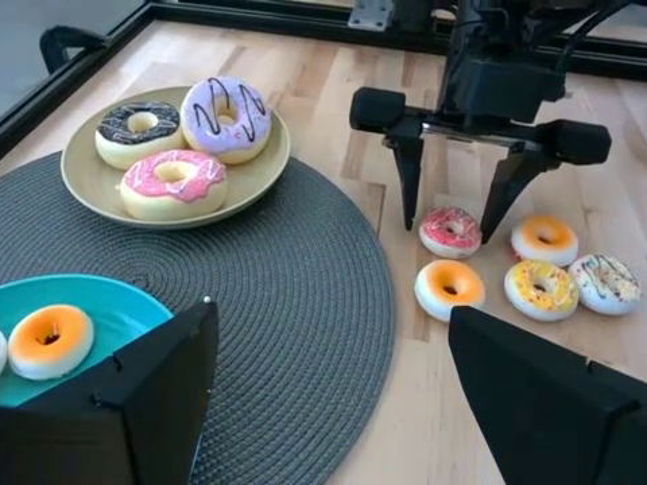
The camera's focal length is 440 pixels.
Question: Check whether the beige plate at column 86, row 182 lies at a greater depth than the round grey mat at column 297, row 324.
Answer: yes

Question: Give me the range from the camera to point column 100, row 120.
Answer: Depth: 0.395 metres.

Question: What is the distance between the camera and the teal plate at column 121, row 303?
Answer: It's 0.279 metres away.

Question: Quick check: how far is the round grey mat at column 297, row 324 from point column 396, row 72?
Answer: I'd say 0.383 metres.

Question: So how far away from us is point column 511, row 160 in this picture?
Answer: Roughly 0.341 metres from the viewpoint.

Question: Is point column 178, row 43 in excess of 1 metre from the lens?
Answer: no

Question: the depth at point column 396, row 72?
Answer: Its depth is about 0.549 metres.

